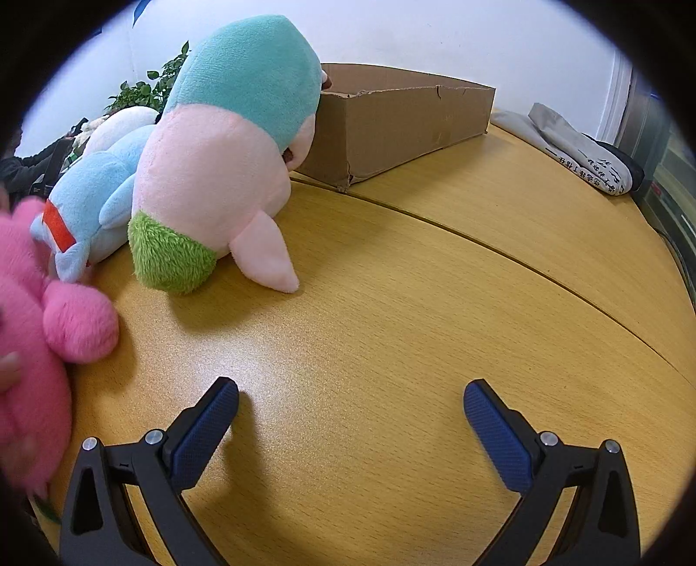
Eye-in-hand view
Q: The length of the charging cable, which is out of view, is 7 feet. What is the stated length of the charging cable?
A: 7 feet
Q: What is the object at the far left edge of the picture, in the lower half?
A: It is a bright pink plush toy.
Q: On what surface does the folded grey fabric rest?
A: On the wooden tabletop.
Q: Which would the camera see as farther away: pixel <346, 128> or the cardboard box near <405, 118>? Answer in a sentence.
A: Looking at pixel <346, 128> and the cardboard box near <405, 118>, the one further back is the cardboard box near <405, 118>.
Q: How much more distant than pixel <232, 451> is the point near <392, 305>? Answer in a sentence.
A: Relative to pixel <232, 451>, the point near <392, 305> is further back by 4.7 centimetres.
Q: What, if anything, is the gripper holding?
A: The gripper is not holding anything.
